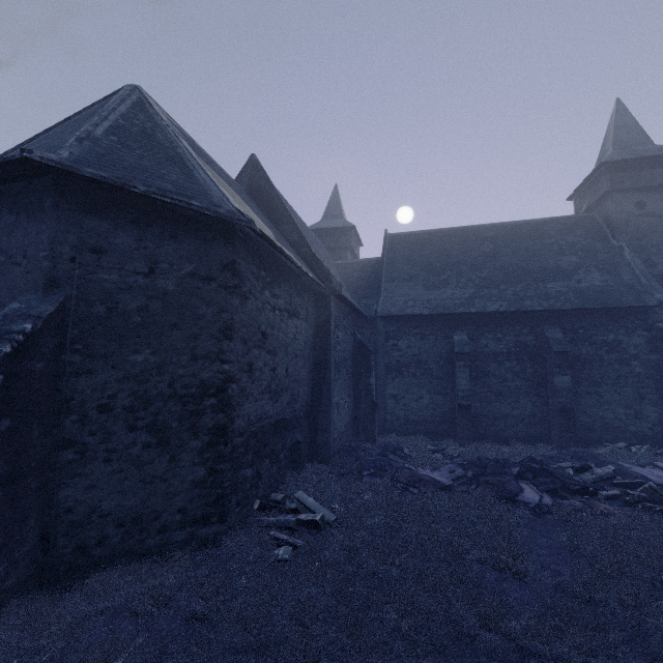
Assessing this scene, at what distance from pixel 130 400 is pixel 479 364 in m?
16.0

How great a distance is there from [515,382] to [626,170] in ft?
43.9

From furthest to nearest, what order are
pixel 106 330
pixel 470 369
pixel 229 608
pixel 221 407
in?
pixel 470 369 > pixel 221 407 > pixel 106 330 > pixel 229 608

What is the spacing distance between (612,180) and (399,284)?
1274 cm

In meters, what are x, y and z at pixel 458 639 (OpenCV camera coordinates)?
(1.72, 4.17, 4.48)

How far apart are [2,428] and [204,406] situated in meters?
3.04

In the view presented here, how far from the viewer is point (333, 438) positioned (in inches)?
510

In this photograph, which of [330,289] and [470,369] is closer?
[330,289]

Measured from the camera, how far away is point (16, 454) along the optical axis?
16.4 feet

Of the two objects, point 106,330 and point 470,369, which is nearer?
point 106,330

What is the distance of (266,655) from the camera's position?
4.27m

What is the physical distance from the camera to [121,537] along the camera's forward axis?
601cm

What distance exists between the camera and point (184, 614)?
488 centimetres

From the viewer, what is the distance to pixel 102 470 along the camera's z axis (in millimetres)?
5945

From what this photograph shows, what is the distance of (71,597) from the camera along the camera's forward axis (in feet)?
16.9

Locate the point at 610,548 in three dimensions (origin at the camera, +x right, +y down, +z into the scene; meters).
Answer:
(5.56, 4.32, 6.60)

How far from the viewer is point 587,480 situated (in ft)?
35.0

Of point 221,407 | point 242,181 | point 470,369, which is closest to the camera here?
point 221,407

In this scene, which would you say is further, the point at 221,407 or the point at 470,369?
the point at 470,369

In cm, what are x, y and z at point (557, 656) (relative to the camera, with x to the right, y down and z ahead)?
(300, 430, 439)

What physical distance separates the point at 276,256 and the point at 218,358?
12.9ft

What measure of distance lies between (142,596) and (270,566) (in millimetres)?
2033

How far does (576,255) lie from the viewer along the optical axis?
1834 centimetres
